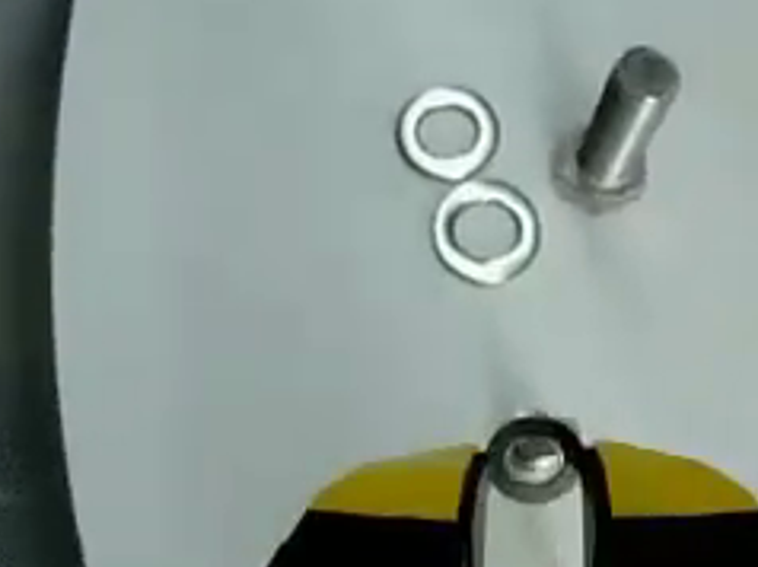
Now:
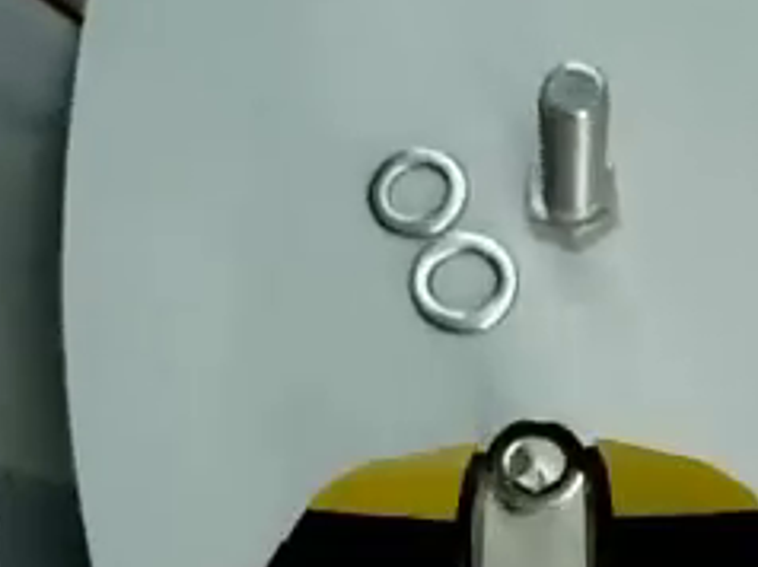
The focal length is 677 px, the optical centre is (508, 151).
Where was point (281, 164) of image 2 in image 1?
[304, 81]
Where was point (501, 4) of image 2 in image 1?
out of view
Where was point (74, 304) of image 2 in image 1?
[65, 203]
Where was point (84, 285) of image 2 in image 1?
[77, 183]
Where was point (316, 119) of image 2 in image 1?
[345, 39]
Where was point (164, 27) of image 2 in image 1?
out of view
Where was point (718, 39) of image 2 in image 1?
[751, 30]
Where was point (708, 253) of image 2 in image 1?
[718, 240]
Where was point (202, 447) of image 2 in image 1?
[197, 372]
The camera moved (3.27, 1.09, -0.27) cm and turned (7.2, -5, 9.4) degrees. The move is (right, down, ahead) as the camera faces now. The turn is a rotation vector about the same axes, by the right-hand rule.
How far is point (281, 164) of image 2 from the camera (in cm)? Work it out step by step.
In image 1: (304, 81)
Lens distortion: too large to triangulate
Depth by eye ≈ 25.4 cm
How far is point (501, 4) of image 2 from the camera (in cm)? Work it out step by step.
In image 1: out of view, so can't triangulate
Depth by eye ≈ 29.5 cm
